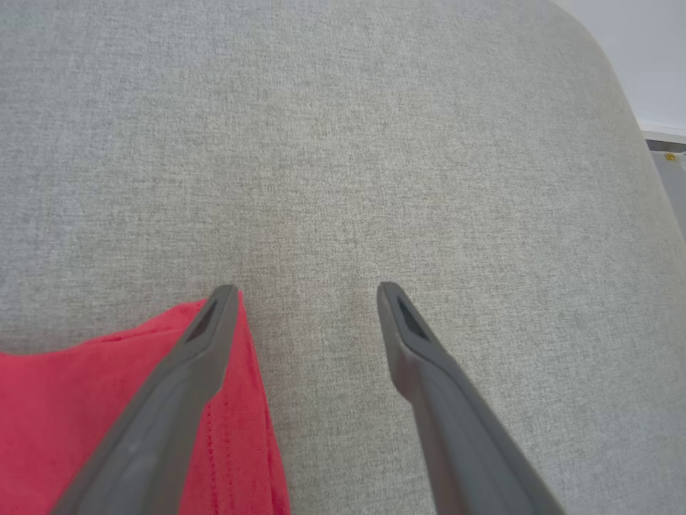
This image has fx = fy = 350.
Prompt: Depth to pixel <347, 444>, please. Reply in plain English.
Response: I'd say 0.124 meters.

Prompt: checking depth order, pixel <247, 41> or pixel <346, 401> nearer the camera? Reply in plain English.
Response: Going with pixel <346, 401>.

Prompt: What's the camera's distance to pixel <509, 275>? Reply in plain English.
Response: About 0.169 meters.

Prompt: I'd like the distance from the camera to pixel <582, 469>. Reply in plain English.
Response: Approximately 0.149 meters.

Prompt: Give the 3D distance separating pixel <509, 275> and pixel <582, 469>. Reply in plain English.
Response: Around 0.090 meters, point to point.

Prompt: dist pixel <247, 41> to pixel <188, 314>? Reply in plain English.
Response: Somewhere around 0.136 meters.

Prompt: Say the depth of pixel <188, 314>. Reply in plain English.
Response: That's 0.118 meters.

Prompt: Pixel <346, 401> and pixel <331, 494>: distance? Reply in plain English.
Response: The distance is about 0.032 meters.

